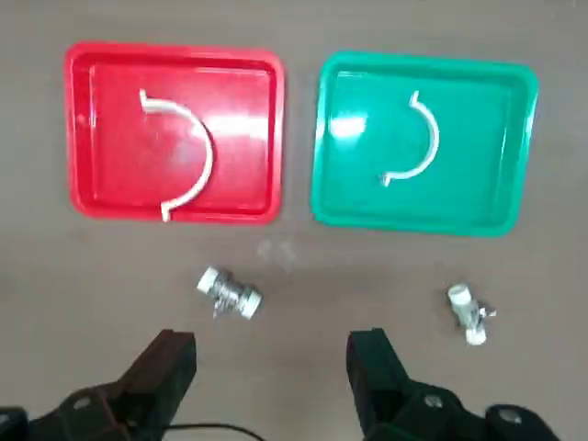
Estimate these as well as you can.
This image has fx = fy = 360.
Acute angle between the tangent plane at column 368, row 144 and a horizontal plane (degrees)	0
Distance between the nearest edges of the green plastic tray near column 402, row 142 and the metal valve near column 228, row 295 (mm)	158
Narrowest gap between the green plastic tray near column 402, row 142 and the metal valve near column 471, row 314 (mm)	82
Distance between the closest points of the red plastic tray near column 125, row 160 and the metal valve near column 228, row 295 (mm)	74
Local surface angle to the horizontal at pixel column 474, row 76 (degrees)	61
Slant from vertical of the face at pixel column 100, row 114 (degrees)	89
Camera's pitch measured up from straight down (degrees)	8
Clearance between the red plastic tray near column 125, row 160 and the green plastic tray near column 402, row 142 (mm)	49
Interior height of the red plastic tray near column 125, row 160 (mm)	22
